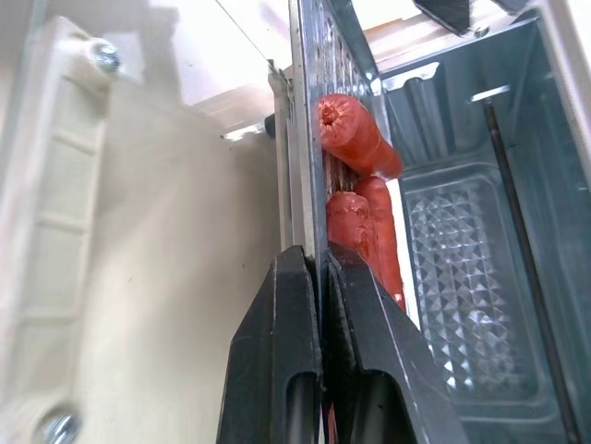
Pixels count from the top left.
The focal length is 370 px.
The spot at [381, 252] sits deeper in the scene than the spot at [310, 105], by one inch.
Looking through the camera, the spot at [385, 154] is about six inches away.
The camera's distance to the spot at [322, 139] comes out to four inches.
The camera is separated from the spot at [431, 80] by ten inches.
